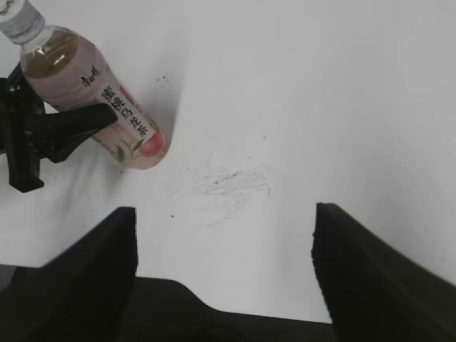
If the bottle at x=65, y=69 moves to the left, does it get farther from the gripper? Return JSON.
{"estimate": true}
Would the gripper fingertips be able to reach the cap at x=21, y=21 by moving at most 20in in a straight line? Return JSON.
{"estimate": true}
